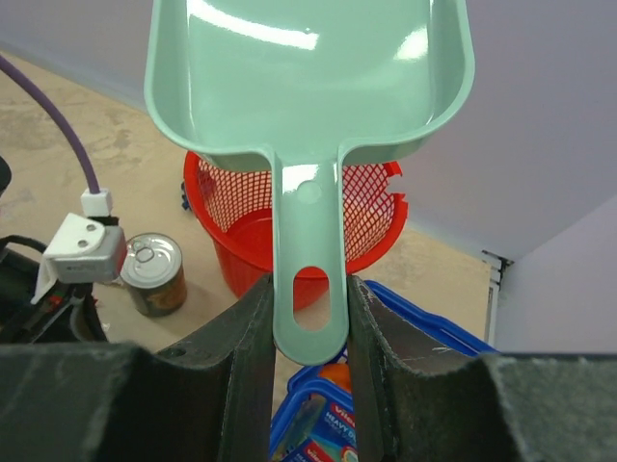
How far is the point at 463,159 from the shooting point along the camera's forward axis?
22.75 inches

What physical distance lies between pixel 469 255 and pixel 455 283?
0.241 feet

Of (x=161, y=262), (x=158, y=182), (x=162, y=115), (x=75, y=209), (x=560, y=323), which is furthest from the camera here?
(x=158, y=182)

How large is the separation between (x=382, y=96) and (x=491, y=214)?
0.535 metres

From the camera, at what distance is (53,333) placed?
319 millimetres

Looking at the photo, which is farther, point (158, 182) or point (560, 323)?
point (158, 182)

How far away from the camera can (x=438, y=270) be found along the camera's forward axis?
675mm

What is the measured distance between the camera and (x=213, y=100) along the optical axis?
0.183 metres

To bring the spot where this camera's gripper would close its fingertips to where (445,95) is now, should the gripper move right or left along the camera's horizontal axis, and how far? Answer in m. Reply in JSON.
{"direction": "right", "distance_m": 0.060}

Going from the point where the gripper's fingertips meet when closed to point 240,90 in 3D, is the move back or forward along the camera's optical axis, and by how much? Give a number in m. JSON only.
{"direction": "forward", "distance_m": 0.033}

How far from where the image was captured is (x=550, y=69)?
0.440 m

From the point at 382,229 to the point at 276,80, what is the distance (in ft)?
0.974

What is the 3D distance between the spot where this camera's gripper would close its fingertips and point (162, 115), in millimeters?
97

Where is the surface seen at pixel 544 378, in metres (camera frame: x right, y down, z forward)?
(0.020, 0.012, 0.033)

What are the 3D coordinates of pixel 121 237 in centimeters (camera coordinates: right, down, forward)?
(-15.3, 0.0, 29.8)

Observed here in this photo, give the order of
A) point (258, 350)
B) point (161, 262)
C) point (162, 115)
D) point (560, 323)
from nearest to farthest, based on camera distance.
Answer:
point (258, 350) < point (162, 115) < point (161, 262) < point (560, 323)

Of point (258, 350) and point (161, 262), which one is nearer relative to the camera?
point (258, 350)

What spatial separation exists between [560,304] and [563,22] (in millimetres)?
368

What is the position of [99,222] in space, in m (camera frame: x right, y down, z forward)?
(-0.171, -0.011, 0.298)

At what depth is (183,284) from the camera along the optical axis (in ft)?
1.642

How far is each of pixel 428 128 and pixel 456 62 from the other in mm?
40

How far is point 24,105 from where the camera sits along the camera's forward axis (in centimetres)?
65.4

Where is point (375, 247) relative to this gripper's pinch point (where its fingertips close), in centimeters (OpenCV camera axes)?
(6.4, -0.6, 25.2)

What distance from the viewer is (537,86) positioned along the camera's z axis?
0.460m

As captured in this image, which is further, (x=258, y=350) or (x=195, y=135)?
(x=195, y=135)

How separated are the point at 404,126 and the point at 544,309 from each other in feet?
1.729

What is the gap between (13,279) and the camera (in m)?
0.295
